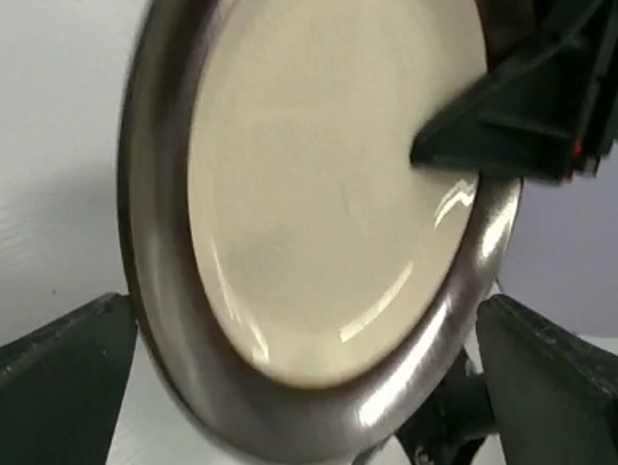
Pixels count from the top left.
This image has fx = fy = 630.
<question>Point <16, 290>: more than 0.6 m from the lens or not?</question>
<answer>No</answer>
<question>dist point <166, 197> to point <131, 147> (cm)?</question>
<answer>1.5 cm</answer>
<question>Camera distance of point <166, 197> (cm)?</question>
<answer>14.5 cm</answer>
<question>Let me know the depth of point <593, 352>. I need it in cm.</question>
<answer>9.6 cm</answer>
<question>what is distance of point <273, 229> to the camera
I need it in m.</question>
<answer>0.206 m</answer>
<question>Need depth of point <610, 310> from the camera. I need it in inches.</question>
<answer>32.6 in</answer>
